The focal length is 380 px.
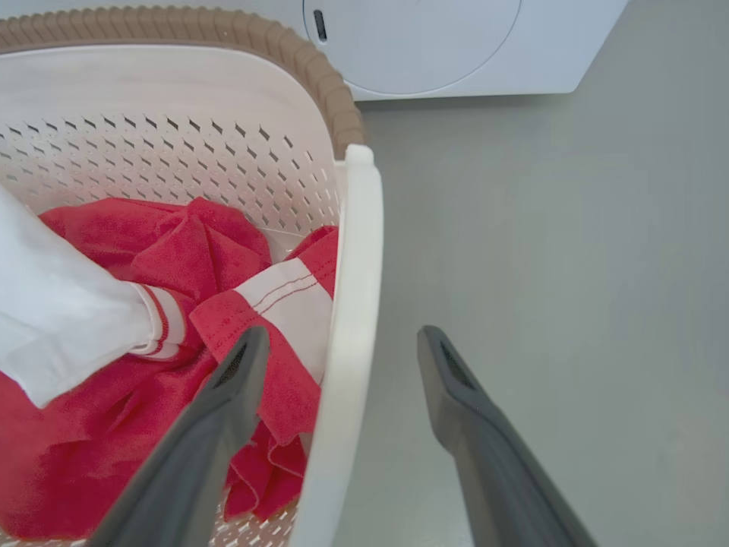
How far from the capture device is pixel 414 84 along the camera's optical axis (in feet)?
0.685

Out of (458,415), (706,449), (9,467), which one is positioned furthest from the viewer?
(706,449)

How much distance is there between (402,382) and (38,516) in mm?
195

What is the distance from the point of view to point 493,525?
63 mm

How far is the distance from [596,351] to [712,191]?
134 millimetres

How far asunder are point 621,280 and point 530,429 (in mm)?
113

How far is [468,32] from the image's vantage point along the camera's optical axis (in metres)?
0.176

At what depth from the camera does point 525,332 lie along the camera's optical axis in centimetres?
24.7

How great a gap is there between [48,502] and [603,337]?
0.315 meters

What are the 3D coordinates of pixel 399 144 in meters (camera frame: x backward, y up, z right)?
(-0.264, 0.091, 0.024)

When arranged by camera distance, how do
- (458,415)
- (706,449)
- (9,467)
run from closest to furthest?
1. (458,415)
2. (9,467)
3. (706,449)

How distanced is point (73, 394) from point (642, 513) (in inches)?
12.15

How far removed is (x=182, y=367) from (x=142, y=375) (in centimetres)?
1.7

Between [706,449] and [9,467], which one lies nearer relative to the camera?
[9,467]

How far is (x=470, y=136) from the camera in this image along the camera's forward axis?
0.264 meters

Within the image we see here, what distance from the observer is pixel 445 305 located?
0.810 feet

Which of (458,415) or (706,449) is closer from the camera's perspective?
(458,415)

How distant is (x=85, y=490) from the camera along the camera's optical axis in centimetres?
15.5

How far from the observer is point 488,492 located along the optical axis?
0.220 ft

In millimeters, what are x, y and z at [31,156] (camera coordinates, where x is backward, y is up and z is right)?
(-185, 64, -183)

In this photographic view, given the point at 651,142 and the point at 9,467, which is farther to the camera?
the point at 651,142

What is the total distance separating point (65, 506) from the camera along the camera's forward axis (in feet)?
0.503

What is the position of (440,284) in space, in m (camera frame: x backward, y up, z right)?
(-0.250, -0.007, 0.050)
